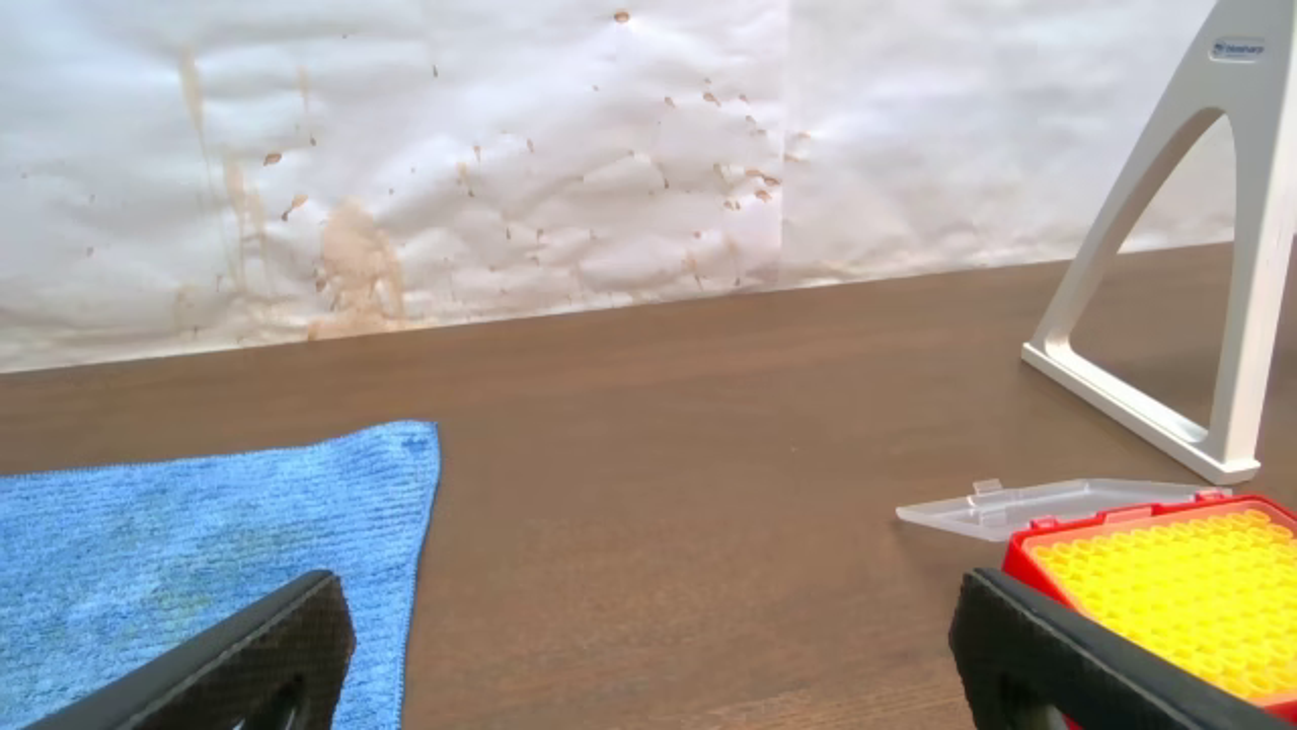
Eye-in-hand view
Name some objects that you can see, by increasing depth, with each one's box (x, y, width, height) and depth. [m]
- red yellow tube rack: [1003, 491, 294, 231], 0.241 m
- white plastic stand: [1023, 0, 274, 485], 0.329 m
- blue cloth: [0, 422, 440, 306], 0.340 m

